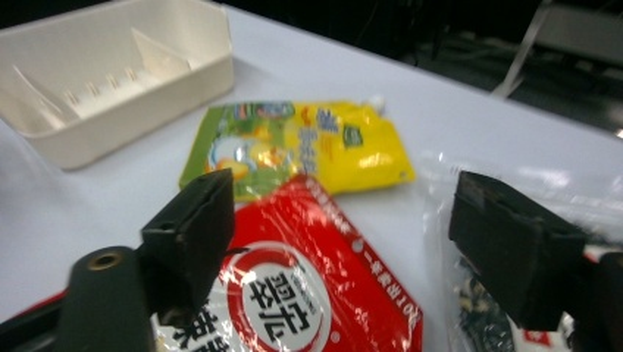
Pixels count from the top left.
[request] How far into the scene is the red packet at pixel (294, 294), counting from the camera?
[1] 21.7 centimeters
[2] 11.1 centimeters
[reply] [1] 21.7 centimeters
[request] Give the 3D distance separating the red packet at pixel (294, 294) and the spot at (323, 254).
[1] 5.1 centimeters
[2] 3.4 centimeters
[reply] [2] 3.4 centimeters
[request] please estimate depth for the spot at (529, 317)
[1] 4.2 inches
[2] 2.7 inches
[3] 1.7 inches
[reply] [2] 2.7 inches
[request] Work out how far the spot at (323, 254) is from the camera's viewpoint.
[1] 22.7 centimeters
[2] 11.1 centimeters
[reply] [1] 22.7 centimeters
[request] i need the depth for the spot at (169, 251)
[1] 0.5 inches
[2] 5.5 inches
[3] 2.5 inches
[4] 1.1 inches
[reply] [3] 2.5 inches
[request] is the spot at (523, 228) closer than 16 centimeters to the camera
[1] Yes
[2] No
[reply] [1] Yes
